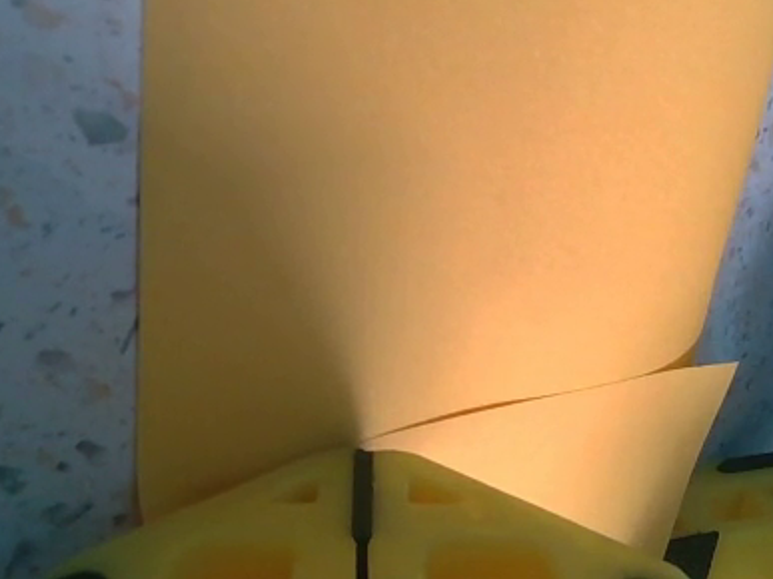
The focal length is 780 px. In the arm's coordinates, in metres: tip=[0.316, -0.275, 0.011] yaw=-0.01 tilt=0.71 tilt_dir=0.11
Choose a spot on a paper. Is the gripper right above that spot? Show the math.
Paper: pixel (472, 88)
Going straight down, the gripper lands at: (351, 482)
Error right in the picture: about 0.018 m
Error up in the picture: about 0.046 m
Picture right, in the arm's axes = (cos(yaw), sin(yaw)) = (cos(-0.01), sin(-0.01)) = (1.000, -0.010)
Picture up, in the arm's axes = (-sin(yaw), cos(yaw)) = (0.010, 1.000)
Move = error right * picture right + error up * picture up = 0.018 * (1.000, -0.010) + 0.046 * (0.010, 1.000) = (0.018, 0.046) m
Target = tip + move = (0.316, -0.275) + (0.018, 0.046) = (0.334, -0.229) m
Distance to move = sqrt(0.018^2 + 0.046^2) = 0.049 m
Lined up (within 0.02 m)? 0.049 >= 0.02, so no
